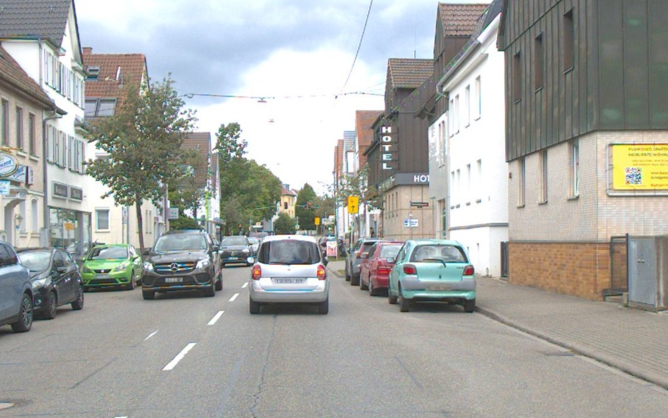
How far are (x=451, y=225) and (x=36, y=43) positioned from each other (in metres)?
17.6

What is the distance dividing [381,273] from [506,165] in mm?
8632

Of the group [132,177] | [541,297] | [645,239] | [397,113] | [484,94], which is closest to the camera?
[645,239]

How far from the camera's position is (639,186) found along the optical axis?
20.5 metres

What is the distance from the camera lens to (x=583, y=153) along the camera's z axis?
21.6 m

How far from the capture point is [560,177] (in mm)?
23367

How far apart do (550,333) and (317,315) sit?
560 cm

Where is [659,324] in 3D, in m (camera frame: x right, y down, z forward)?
(5.38, 1.82, 15.84)

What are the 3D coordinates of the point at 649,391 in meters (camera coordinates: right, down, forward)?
(3.33, 1.84, 10.09)

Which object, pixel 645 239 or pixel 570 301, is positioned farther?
pixel 570 301

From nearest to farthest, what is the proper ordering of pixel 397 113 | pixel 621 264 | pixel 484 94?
1. pixel 621 264
2. pixel 484 94
3. pixel 397 113

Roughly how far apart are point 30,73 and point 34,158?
3.94m

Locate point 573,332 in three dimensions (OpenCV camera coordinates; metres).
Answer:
(3.89, 1.92, 15.56)

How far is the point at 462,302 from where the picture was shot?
2075 centimetres

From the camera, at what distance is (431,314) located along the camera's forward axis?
802 inches

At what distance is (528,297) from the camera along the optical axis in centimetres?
2316

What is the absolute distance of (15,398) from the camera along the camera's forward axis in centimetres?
981

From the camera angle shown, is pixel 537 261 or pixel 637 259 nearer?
pixel 637 259

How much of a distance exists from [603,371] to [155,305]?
14.2 metres

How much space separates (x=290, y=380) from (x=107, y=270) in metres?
20.4

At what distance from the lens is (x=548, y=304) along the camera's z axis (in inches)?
824

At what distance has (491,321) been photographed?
61.3ft

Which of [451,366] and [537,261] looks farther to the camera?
[537,261]
